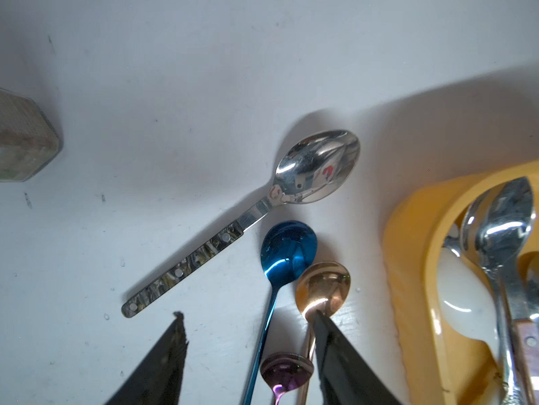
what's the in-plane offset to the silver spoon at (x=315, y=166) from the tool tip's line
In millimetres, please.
45 right, 37 up

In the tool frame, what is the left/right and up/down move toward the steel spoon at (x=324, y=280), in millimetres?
52 right, 31 down

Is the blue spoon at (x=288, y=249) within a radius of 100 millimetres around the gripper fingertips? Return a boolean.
True

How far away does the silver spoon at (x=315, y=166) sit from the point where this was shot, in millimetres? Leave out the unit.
154

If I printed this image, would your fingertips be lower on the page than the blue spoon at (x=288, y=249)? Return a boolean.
True

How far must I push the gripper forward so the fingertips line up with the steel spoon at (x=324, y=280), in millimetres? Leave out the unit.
55

